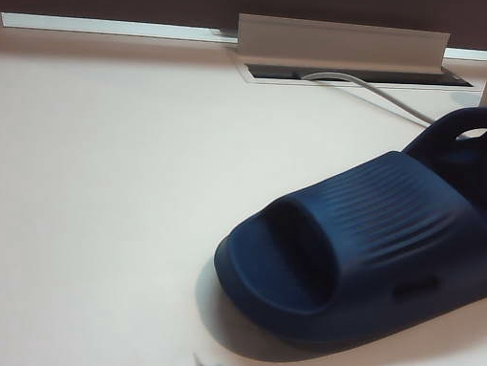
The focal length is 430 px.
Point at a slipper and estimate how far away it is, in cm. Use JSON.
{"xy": [444, 223], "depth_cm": 24.8}
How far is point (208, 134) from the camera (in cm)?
43.1
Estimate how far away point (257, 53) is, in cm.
64.4
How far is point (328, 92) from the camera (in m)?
0.577
